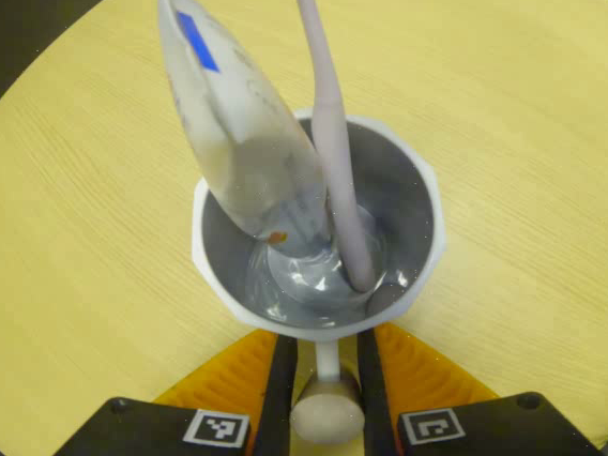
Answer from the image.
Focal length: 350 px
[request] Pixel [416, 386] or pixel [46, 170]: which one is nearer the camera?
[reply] Pixel [416, 386] is the nearer one.
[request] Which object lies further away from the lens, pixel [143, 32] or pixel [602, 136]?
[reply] Pixel [143, 32] sits farther back.
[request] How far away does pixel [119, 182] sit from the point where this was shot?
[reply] About 25.8 centimeters from the camera.
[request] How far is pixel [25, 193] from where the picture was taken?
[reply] That's 26.5 centimeters.
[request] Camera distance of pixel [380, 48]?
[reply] That's 27.2 centimeters.
